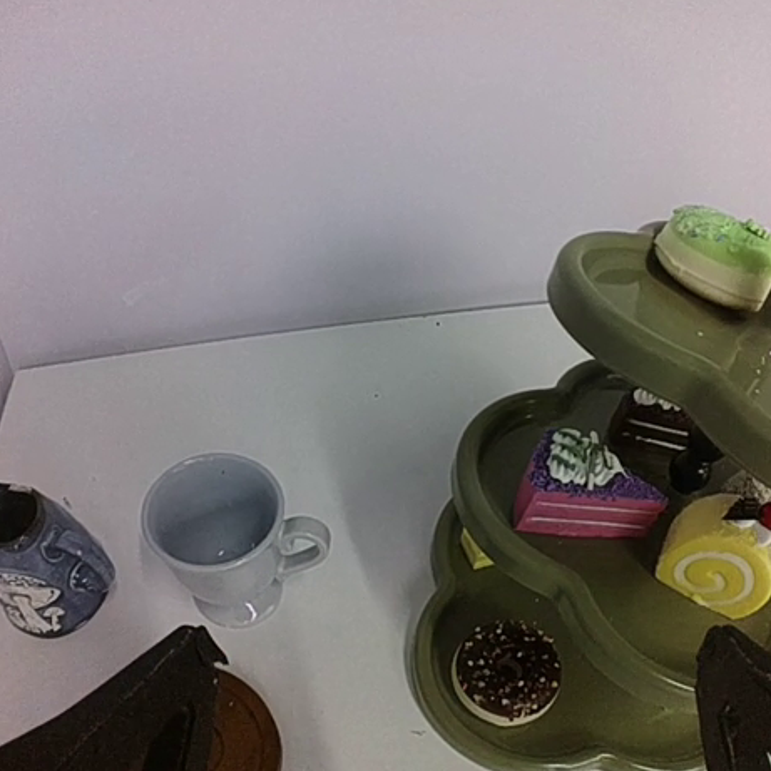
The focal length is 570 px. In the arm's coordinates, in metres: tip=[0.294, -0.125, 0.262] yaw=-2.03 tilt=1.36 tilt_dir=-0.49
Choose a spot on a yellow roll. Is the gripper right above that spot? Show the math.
Yellow roll: at (725, 556)
Where the gripper would land: below the image
Offset right in the image ≈ 0.133 m
Offset up in the image ≈ 0.092 m
Image right, in the arm's axes = (cos(yaw), sin(yaw)) = (cos(-2.03), sin(-2.03)) = (-0.443, -0.896)
Image up, in the arm's axes = (-sin(yaw), cos(yaw)) = (0.896, -0.443)
Move = offset right × image right + offset up × image up = 0.133 × (-0.443, -0.896) + 0.092 × (0.896, -0.443) = (0.024, -0.160) m
Goal = tip + move = (0.294, -0.125) + (0.024, -0.160) = (0.318, -0.285) m
Length of the move = √(0.024² + (-0.160)²) = 0.162 m
Lined up (within 0.02 m)? 0.162 ≥ 0.02, so no
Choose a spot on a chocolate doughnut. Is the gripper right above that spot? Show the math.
Chocolate doughnut: at (509, 668)
Where the gripper would land: below the image
Offset right in the image ≈ 0.061 m
Offset up in the image ≈ 0.097 m
Image right, in the arm's axes = (cos(yaw), sin(yaw)) = (cos(-2.03), sin(-2.03)) = (-0.443, -0.896)
Image up, in the arm's axes = (-sin(yaw), cos(yaw)) = (0.896, -0.443)
Move = offset right × image right + offset up × image up = 0.061 × (-0.443, -0.896) + 0.097 × (0.896, -0.443) = (0.060, -0.098) m
Goal = tip + move = (0.294, -0.125) + (0.060, -0.098) = (0.354, -0.223) m
Length of the move = √(0.060² + (-0.098)²) = 0.115 m
Lined up (within 0.02 m)? 0.115 ≥ 0.02, so no
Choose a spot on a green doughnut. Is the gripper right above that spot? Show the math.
Green doughnut: at (714, 253)
Where the gripper would land: below the image
Offset right in the image ≈ 0.116 m
Offset up in the image ≈ 0.182 m
Image right, in the arm's axes = (cos(yaw), sin(yaw)) = (cos(-2.03), sin(-2.03)) = (-0.443, -0.896)
Image up, in the arm's axes = (-sin(yaw), cos(yaw)) = (0.896, -0.443)
Move = offset right × image right + offset up × image up = 0.116 × (-0.443, -0.896) + 0.182 × (0.896, -0.443) = (0.112, -0.185) m
Goal = tip + move = (0.294, -0.125) + (0.112, -0.185) = (0.406, -0.310) m
Length of the move = √(0.112² + (-0.185)²) = 0.216 m
Lined up (within 0.02 m)? 0.216 ≥ 0.02, so no
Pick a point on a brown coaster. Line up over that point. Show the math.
Brown coaster: at (241, 743)
Where the gripper would land: below the image
Offset right in the image ≈ -0.094 m
Offset up in the image ≈ 0.042 m
Image right, in the arm's axes = (cos(yaw), sin(yaw)) = (cos(-2.03), sin(-2.03)) = (-0.443, -0.896)
Image up, in the arm's axes = (-sin(yaw), cos(yaw)) = (0.896, -0.443)
Move = offset right × image right + offset up × image up = -0.094 × (-0.443, -0.896) + 0.042 × (0.896, -0.443) = (0.079, 0.066) m
Goal = tip + move = (0.294, -0.125) + (0.079, 0.066) = (0.373, -0.059) m
Length of the move = √(0.079² + 0.066²) = 0.103 m
Lined up to begin with (within 0.02 m)? 0.103 ≥ 0.02, so no
